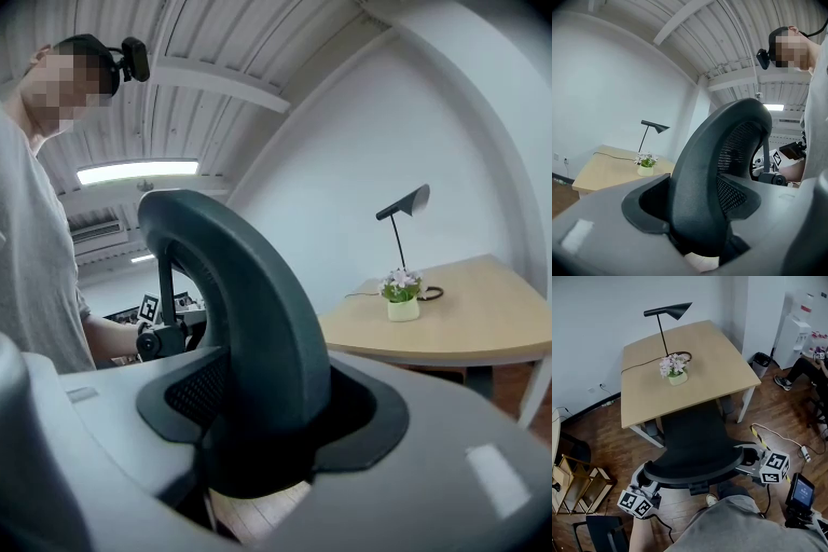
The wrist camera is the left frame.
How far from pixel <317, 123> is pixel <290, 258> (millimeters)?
~1542 mm

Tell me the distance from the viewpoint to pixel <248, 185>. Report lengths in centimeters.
~230.0 cm

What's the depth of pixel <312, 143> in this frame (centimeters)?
~133.5 cm

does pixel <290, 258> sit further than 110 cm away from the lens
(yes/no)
Yes

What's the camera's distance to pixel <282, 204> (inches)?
~74.9 in

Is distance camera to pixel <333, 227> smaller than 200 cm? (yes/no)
Yes

